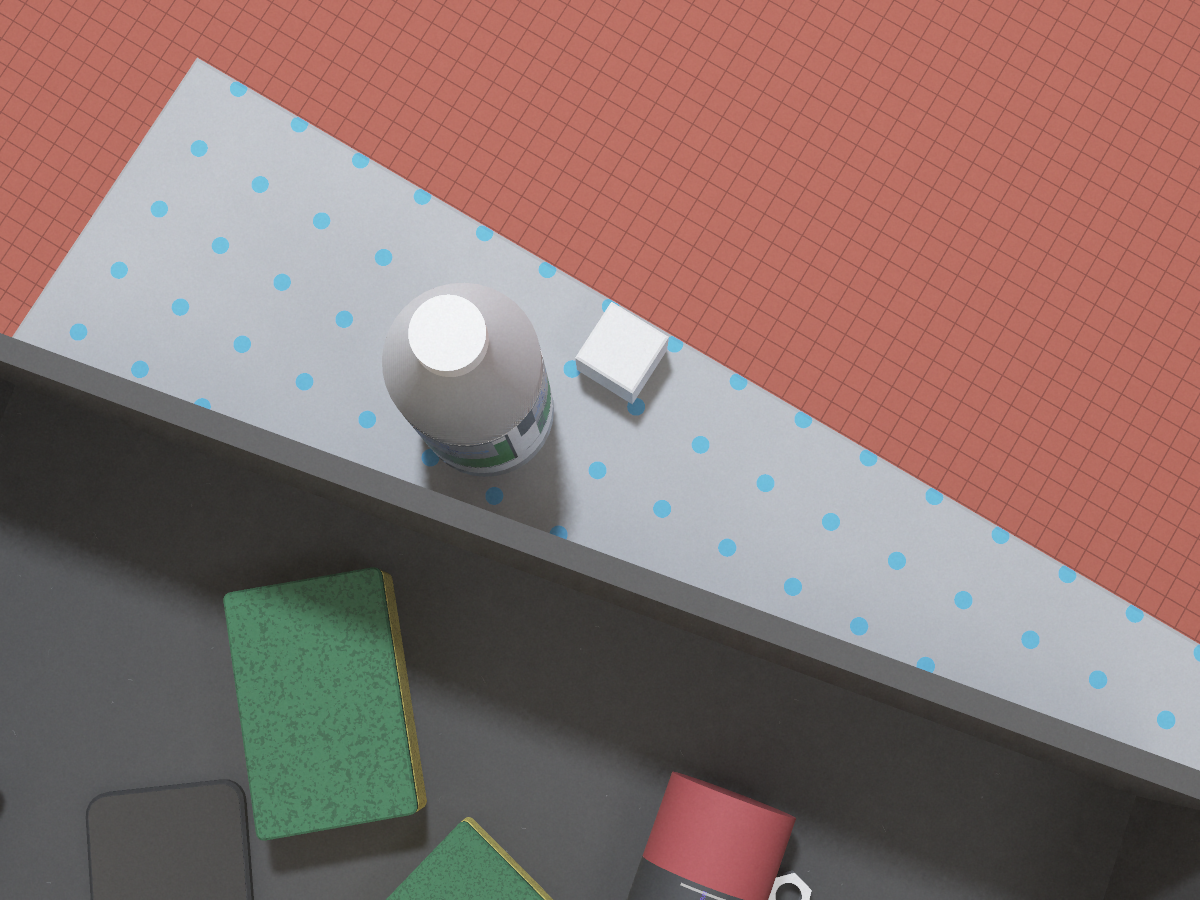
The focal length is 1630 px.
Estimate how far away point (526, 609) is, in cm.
78.8
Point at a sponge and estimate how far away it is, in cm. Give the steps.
Pixel: (324, 703)
Edges: (304, 579), (342, 826)
Span in pixels = √((342 - 304)² + (826 - 579)²) = 250 px
Physical span ≈ 11.4 cm
Depth = focal length × physical span / span in pixels = 1630 × 11.4 / 250 = 74.3 cm
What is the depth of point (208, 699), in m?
0.784
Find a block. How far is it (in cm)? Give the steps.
Pixel: (621, 352)
Edges: (601, 384), (642, 321)
Span in pixels = √((642 - 601)² + (384 - 321)²) = 75 px
Physical span ≈ 3.6 cm
Depth = focal length × physical span / span in pixels = 1630 × 3.6 / 75 = 78.2 cm
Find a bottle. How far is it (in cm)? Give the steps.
Pixel: (470, 378)
Edges: (409, 421), (536, 337)
Span in pixels = √((536 - 409)² + (421 - 337)²) = 152 px
Physical span ≈ 6.3 cm
Depth = focal length × physical span / span in pixels = 1630 × 6.3 / 152 = 67.6 cm
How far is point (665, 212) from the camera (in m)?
1.773
